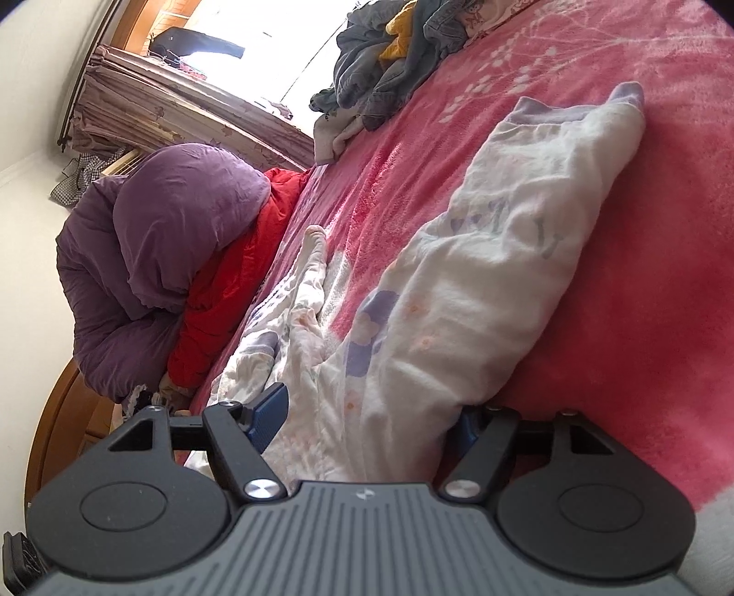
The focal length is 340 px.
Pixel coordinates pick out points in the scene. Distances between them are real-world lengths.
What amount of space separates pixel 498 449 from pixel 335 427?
120 mm

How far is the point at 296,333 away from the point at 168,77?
2388mm

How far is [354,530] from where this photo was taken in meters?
0.047

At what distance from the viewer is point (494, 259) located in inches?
4.50

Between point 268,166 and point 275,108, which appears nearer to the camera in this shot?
point 268,166

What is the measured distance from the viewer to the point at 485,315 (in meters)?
0.110

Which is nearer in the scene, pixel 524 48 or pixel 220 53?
pixel 524 48

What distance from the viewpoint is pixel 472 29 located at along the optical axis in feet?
1.028

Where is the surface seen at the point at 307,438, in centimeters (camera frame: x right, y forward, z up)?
(-3.4, 20.0, -8.0)

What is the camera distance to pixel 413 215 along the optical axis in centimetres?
24.2

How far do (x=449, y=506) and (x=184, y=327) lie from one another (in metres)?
0.902

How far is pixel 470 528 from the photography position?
46mm

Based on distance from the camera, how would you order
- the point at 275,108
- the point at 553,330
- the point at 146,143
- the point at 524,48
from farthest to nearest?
1. the point at 275,108
2. the point at 146,143
3. the point at 524,48
4. the point at 553,330

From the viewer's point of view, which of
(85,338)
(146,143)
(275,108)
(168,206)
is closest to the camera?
(168,206)

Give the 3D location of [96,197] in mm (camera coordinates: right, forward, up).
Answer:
(-725, 683, 306)

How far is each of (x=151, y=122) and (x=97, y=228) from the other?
168.4cm

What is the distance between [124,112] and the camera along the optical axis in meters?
1.698

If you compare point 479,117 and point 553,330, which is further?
point 479,117

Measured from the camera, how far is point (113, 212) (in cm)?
72.1

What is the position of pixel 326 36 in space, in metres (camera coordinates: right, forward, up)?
(-0.348, 2.508, 2.639)

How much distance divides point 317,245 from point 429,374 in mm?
258

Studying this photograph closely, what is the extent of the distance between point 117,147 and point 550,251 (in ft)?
9.135

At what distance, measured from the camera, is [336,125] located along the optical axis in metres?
0.674
